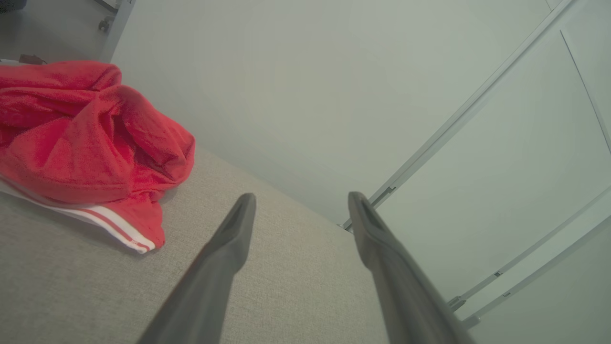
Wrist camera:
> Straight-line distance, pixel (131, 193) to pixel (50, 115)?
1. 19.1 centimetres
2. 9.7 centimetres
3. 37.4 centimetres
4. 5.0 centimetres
2
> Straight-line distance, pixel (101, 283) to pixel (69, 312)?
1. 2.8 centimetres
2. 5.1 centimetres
1
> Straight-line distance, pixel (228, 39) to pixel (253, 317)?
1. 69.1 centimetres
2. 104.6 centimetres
1
